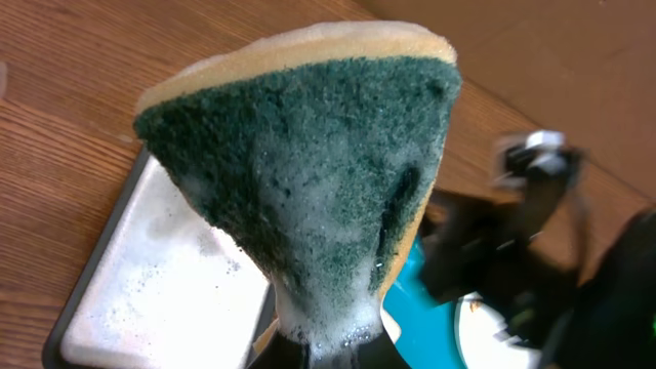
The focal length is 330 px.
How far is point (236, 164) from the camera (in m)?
0.062
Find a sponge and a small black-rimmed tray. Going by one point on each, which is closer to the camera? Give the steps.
Sponge: pixel (292, 129), depth ≈ 5.8 cm
Small black-rimmed tray: pixel (169, 306), depth ≈ 34.2 cm
Comparison: 5.8 < 34.2
Closer to the camera: sponge
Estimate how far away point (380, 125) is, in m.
0.061
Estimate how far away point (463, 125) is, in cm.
59.0
